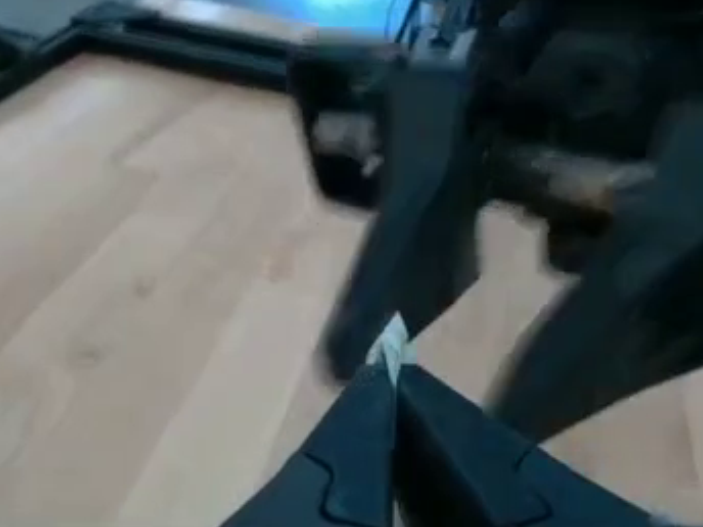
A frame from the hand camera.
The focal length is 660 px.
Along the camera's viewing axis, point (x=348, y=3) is 380.9 centimetres out.
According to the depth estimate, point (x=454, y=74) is 17.3 centimetres from the camera.
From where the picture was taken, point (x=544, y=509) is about 6.2 centimetres away.
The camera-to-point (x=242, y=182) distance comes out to 46.9 centimetres.
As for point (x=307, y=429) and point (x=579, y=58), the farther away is point (x=307, y=429).
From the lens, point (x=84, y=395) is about 30.7 centimetres away.
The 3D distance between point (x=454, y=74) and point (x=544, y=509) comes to 13.2 centimetres.
